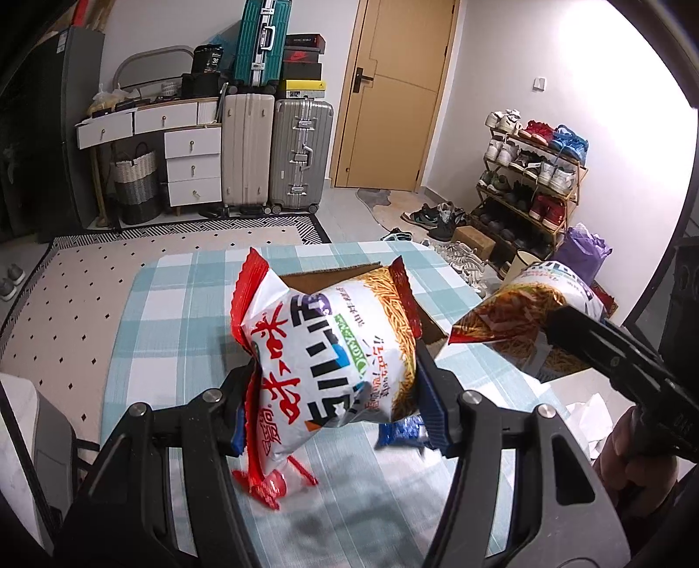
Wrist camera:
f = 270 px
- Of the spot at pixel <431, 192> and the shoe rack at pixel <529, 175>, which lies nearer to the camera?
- the shoe rack at pixel <529, 175>
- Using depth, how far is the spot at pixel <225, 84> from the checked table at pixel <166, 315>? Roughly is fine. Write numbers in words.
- one thousand four hundred fifty-four millimetres
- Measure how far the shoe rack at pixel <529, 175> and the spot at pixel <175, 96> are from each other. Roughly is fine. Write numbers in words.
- two thousand one hundred forty-five millimetres
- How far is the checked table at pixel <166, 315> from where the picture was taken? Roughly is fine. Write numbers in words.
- three hundred eighty-five millimetres
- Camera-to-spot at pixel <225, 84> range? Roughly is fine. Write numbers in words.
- one thousand one hundred sixty-two millimetres
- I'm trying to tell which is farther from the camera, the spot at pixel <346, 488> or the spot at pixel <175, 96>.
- the spot at pixel <175, 96>
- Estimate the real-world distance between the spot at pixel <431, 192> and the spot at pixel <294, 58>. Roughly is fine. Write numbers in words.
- one thousand seven hundred thirty-nine millimetres
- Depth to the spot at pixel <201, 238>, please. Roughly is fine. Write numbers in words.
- one thousand three hundred thirty-nine millimetres
